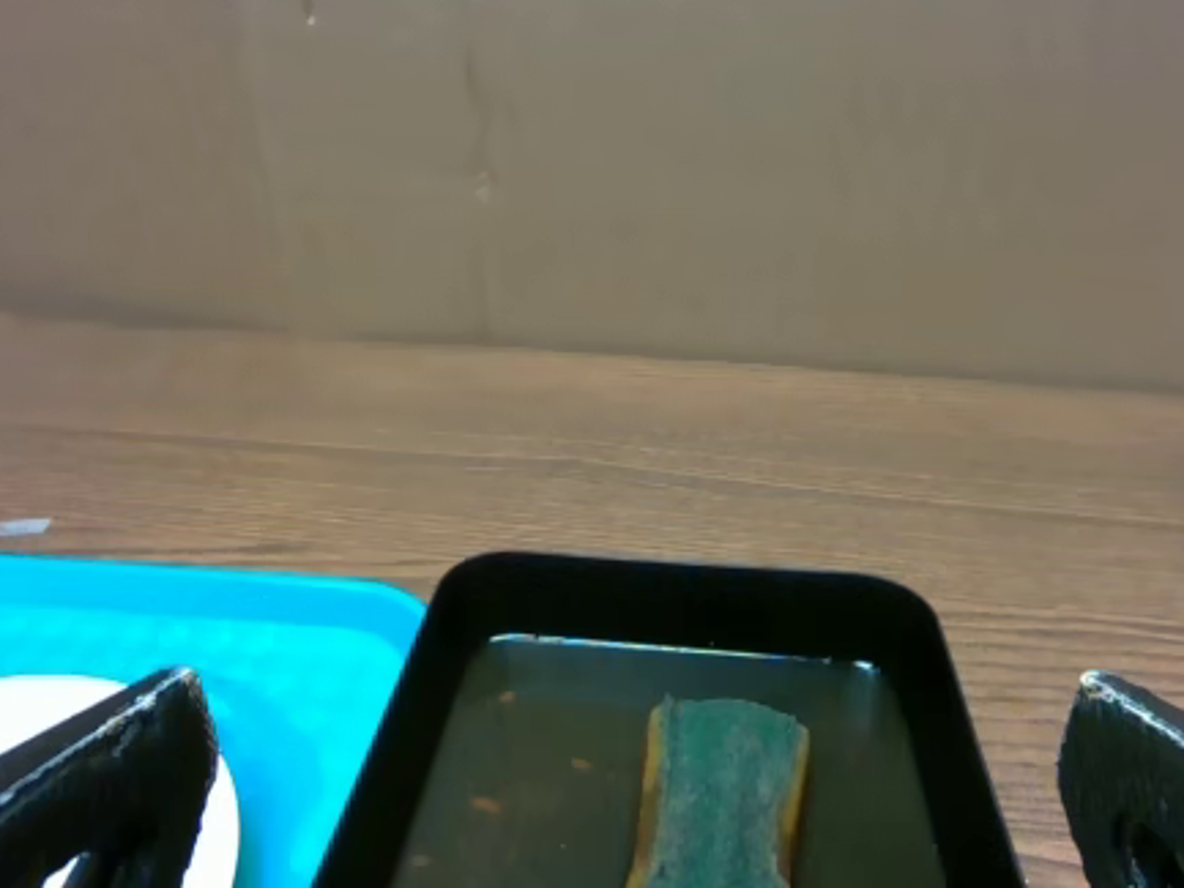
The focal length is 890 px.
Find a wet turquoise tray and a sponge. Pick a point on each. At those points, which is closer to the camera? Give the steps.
Wet turquoise tray: pixel (291, 640), depth ~ 36.1 cm
Sponge: pixel (728, 750), depth ~ 27.8 cm
Depths: 27.8 < 36.1
Answer: sponge
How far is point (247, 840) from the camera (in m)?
0.278
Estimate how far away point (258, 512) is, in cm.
44.9
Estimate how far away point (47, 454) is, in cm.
49.4
